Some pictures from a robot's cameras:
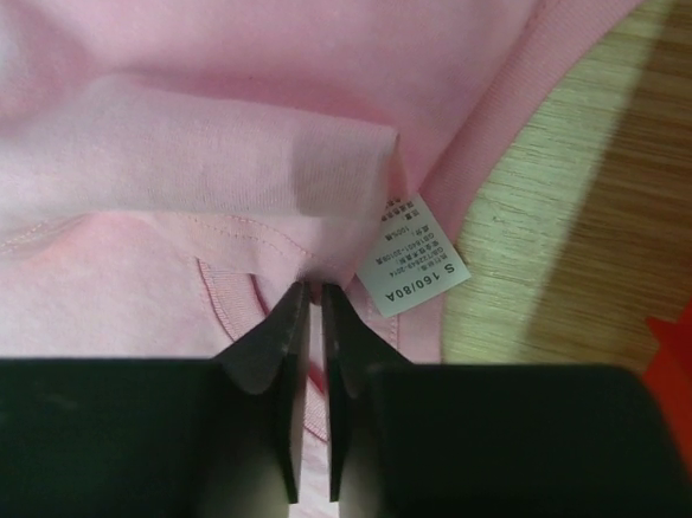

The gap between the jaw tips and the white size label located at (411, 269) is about 3.3 cm.
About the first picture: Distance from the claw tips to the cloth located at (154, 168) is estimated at 6.6 cm.
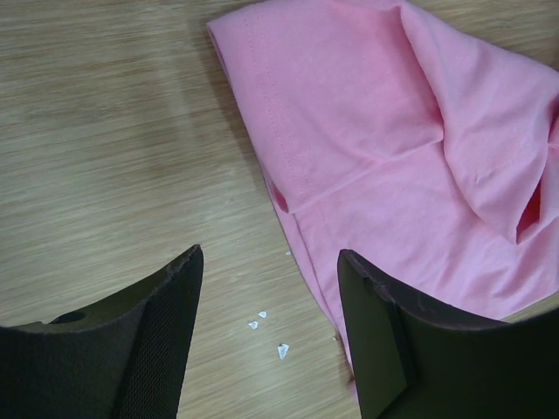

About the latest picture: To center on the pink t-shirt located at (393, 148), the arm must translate right.
